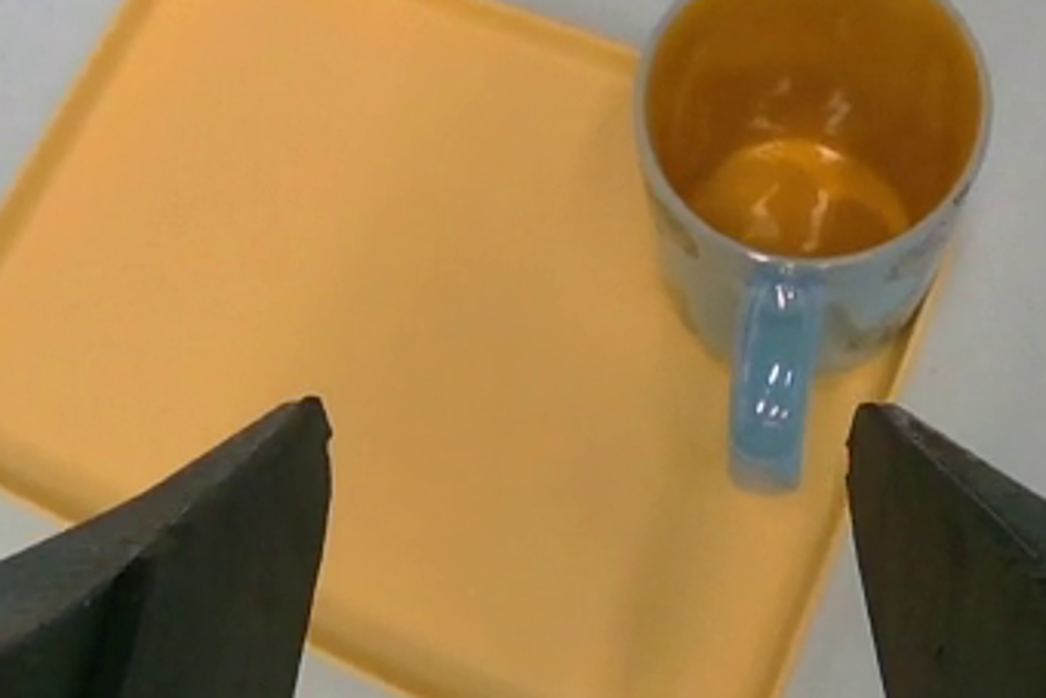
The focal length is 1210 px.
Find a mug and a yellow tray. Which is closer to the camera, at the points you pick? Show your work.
Mug: at (810, 87), depth ≈ 35.9 cm
Yellow tray: at (330, 176), depth ≈ 42.5 cm
Depths: 35.9 < 42.5
Closer: mug
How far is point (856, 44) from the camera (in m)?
0.328
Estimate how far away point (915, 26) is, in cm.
30.4
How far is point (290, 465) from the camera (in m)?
0.132
